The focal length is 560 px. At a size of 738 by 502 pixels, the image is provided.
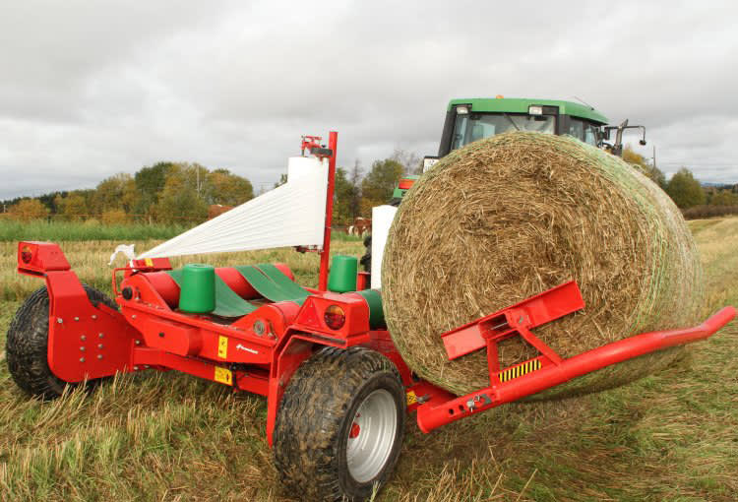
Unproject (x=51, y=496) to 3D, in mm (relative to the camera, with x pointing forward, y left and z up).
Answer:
(2490, 1404, -1086)

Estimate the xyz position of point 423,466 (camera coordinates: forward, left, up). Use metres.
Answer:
(3.05, -0.30, -1.16)

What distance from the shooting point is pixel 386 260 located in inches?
117

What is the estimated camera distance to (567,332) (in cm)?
253

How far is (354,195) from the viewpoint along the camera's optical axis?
48.2 meters

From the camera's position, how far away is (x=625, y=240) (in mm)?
2348

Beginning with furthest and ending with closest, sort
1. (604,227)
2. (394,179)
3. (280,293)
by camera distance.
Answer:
(394,179) > (280,293) > (604,227)

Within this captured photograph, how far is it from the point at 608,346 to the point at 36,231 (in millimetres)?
14368

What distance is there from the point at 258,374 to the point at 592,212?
2.03 m

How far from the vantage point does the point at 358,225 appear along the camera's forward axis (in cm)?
2731

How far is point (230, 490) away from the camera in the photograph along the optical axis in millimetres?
2658

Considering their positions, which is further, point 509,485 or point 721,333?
point 721,333

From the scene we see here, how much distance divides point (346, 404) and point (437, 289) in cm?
75

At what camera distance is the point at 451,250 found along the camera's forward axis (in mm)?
2846

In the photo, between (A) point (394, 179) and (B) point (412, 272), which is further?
(A) point (394, 179)

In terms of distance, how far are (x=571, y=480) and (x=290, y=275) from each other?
2712 millimetres

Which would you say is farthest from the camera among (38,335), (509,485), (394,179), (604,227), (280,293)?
(394,179)

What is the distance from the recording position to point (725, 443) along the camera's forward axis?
3.27m

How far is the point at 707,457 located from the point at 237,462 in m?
2.57

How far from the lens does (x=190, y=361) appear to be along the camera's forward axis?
3.45 m

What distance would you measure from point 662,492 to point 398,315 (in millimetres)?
1598

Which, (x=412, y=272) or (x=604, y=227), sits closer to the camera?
(x=604, y=227)

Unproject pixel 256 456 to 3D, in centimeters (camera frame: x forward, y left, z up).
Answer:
(302, 60, -110)
